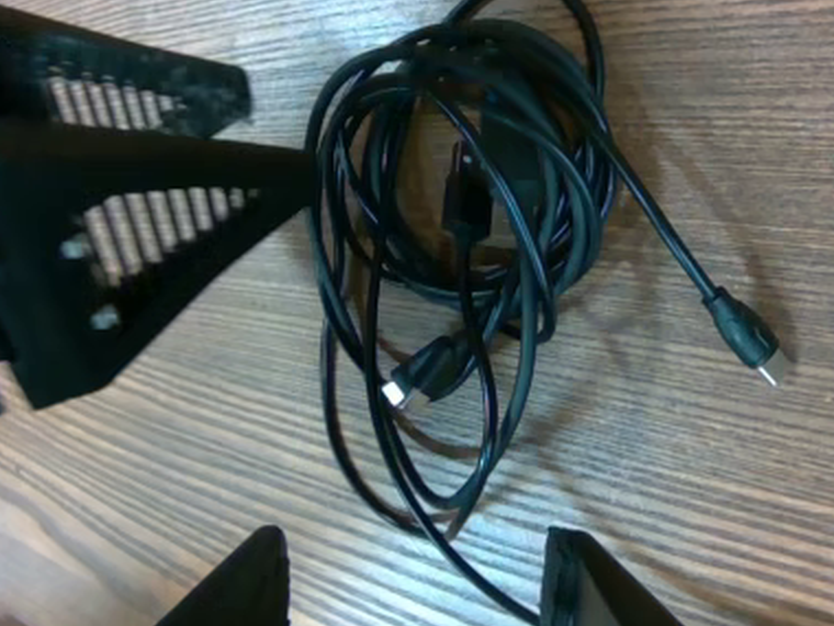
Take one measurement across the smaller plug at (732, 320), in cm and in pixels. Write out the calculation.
Real size ≈ 2.2 cm
Endpoints: (709, 296), (774, 362)
Size in pixels = √((774 − 709)² + (362 − 296)²) = 93 px
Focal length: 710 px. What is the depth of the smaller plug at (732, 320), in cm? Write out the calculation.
Depth = focal length × real size ÷ size in pixels = 710 × 2.2 ÷ 93 = 16.8 cm
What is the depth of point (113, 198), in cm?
15.5
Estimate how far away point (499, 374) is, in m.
0.224
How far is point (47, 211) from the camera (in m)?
0.145
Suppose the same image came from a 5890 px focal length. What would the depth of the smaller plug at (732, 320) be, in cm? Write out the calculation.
Depth = focal length × real size ÷ size in pixels = 5890 × 2.2 ÷ 93 = 139.3 cm
